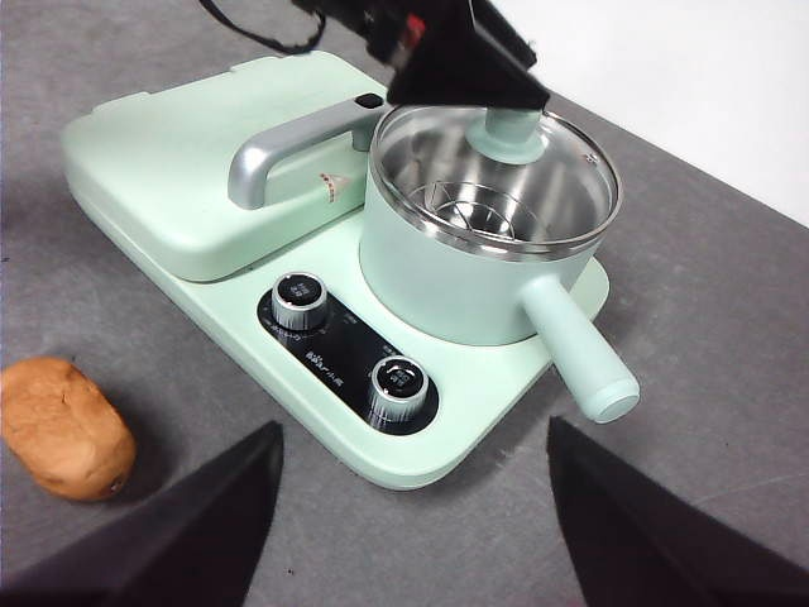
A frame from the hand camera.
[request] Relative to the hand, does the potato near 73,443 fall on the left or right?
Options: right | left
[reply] left
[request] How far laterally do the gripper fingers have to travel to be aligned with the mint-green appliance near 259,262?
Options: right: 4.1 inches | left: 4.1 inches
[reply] left: 4.1 inches
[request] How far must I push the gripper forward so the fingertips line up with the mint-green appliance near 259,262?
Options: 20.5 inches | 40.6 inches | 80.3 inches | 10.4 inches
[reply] 10.4 inches
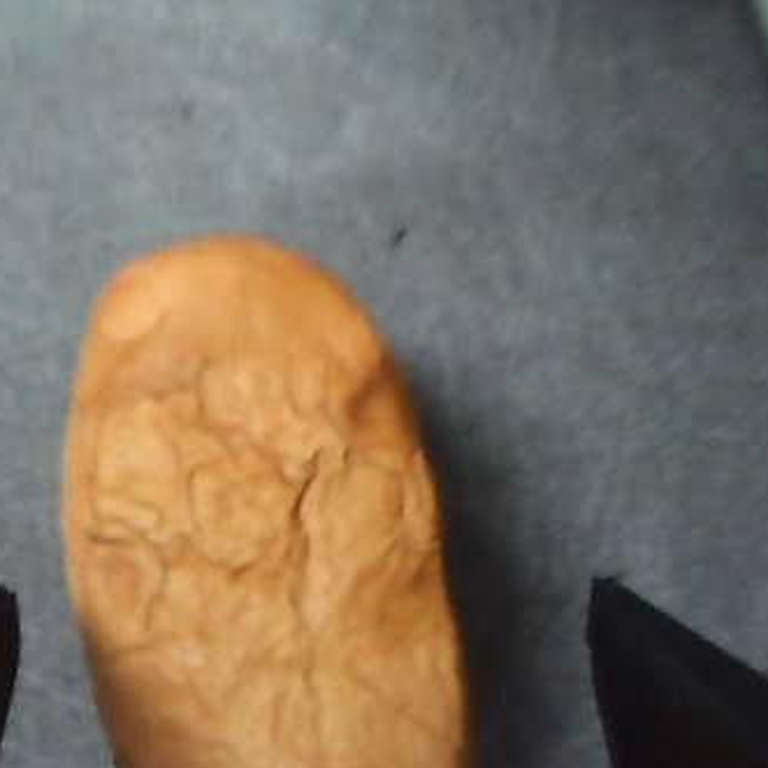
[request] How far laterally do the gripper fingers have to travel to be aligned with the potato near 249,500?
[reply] left: 0.3 inches
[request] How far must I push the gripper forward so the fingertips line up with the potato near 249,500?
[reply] 0.5 inches
